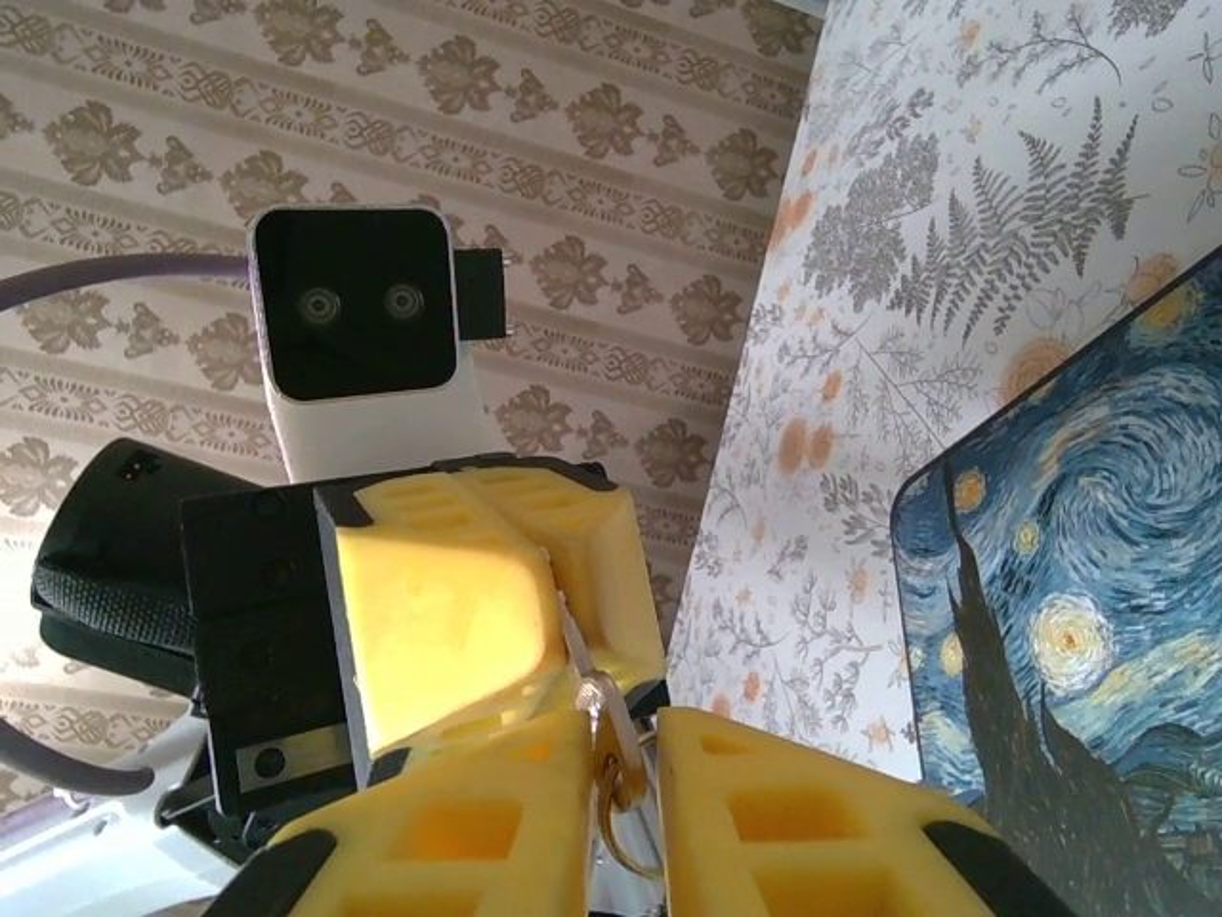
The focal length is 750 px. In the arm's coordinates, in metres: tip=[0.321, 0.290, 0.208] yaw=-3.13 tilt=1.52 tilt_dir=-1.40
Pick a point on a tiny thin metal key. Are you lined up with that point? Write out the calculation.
Tiny thin metal key: pixel (613, 782)
Going straight down, the gripper lands: right of the image
Gap right in the image ~ 0.004 m
Gap up in the image ~ -0.008 m
Image right, in the arm's axes = (cos(yaw), sin(yaw)) = (cos(-3.13), sin(-3.13)) = (-1.000, -0.012)
Image up, in the arm's axes = (-sin(yaw), cos(yaw)) = (0.012, -1.000)
Move = gap right * image right + gap up * image up = 0.004 * (-1.000, -0.012) + (-0.008) * (0.012, -1.000) = (-0.004, 0.008) m
Goal = tip + move = (0.321, 0.290) + (-0.004, 0.008) = (0.317, 0.298) m
Length of the move = sqrt((-0.004)**2 + 0.008**2) = 0.009 m
Lined up (within 0.02 m)? 0.009 < 0.02, so yes
